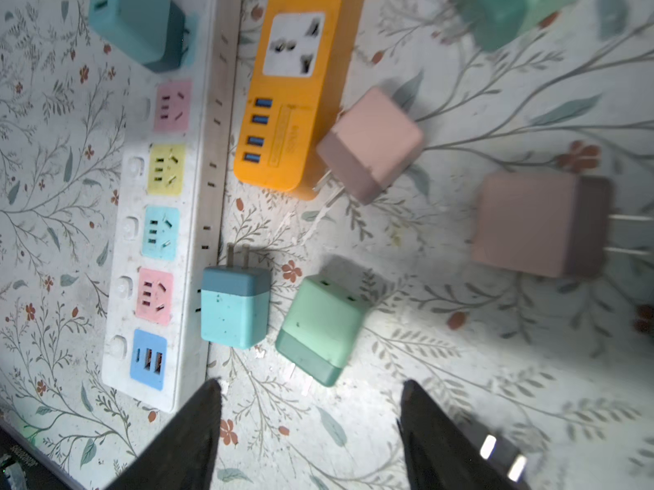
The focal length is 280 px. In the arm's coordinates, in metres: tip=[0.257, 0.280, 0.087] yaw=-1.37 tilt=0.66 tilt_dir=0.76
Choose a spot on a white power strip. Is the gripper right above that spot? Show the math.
White power strip: pixel (154, 367)
Where the gripper would land: (355, 348)
Gap right in the picture: about -0.141 m
Gap up in the picture: about -0.026 m
Picture right, in the arm's axes = (cos(yaw), sin(yaw)) = (cos(-1.37), sin(-1.37)) = (0.199, -0.980)
Picture up, in the arm's axes = (-sin(yaw), cos(yaw)) = (0.980, 0.199)
Move = gap right * picture right + gap up * picture up = -0.141 * (0.199, -0.980) + (-0.026) * (0.980, 0.199) = (-0.054, 0.133) m
Target = tip + move = (0.257, 0.280) + (-0.054, 0.133) = (0.203, 0.413) m
Length of the move = sqrt((-0.054)^2 + 0.133^2) = 0.144 m
Lined up (within 0.02 m)? 0.144 >= 0.02, so no
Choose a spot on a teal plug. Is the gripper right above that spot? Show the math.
Teal plug: pixel (236, 288)
Where the gripper would land: (355, 348)
Gap right in the picture: about -0.074 m
Gap up in the picture: about 0.027 m
Picture right, in the arm's axes = (cos(yaw), sin(yaw)) = (cos(-1.37), sin(-1.37)) = (0.199, -0.980)
Picture up, in the arm's axes = (-sin(yaw), cos(yaw)) = (0.980, 0.199)
Move = gap right * picture right + gap up * picture up = -0.074 * (0.199, -0.980) + 0.027 * (0.980, 0.199) = (0.012, 0.078) m
Target = tip + move = (0.257, 0.280) + (0.012, 0.078) = (0.269, 0.358) m
Length of the move = sqrt(0.012^2 + 0.078^2) = 0.079 m
Lined up (within 0.02 m)? 0.079 >= 0.02, so no
